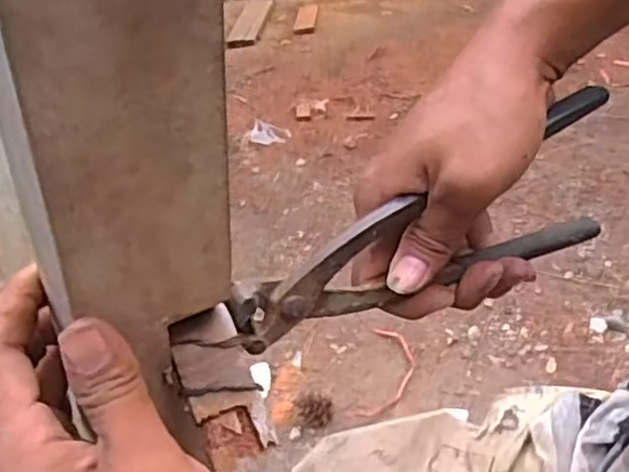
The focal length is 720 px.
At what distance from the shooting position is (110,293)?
24.2cm

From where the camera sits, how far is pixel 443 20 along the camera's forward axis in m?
2.034

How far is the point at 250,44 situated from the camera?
2.056 meters

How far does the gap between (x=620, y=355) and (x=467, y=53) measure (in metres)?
0.841

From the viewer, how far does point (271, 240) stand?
136.0cm

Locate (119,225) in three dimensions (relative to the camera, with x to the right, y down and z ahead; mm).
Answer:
(-62, -3, 228)

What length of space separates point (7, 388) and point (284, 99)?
162.7 cm

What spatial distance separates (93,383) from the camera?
0.795 ft

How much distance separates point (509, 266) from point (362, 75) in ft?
5.177

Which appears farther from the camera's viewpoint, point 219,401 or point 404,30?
point 404,30

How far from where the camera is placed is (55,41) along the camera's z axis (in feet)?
0.595

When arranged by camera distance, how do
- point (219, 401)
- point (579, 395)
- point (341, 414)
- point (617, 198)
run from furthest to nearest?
point (617, 198), point (341, 414), point (579, 395), point (219, 401)

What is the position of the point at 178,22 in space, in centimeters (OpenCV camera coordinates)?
(-3.8, -5.9, 19.8)

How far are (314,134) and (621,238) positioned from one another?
729 mm

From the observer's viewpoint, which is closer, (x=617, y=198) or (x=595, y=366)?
(x=595, y=366)

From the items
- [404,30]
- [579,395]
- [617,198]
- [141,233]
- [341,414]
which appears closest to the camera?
[141,233]

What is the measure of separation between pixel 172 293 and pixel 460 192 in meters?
0.129

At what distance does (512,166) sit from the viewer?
30.6 cm

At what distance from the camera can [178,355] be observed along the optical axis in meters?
0.283

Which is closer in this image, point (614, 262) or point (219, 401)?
point (219, 401)

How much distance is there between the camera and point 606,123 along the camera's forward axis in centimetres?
154.5

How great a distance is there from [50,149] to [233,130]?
1503mm

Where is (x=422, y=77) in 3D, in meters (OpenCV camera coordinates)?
(0.274, -0.402, 1.811)
